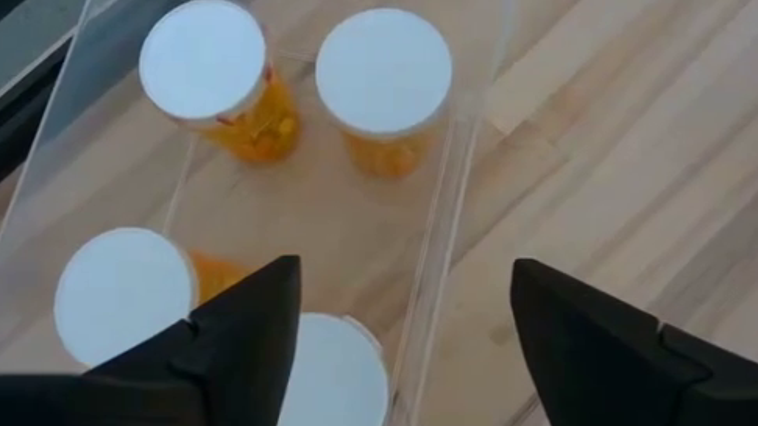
1. Relative to the hand, does the pale amber medicine bottle seen at <211, 81> fall on the left or right?
left
2. How far is the white cap seen at <384, 60> from the end of the gripper fingers?
around 8.5 cm
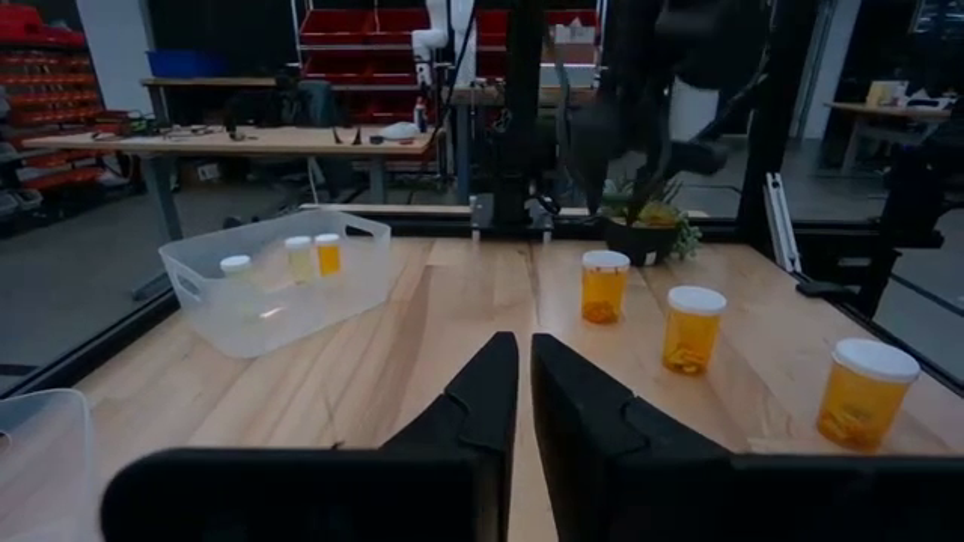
3. Relative to the hand, does the white cap seen at <871, 359> fall on the left or right?
right
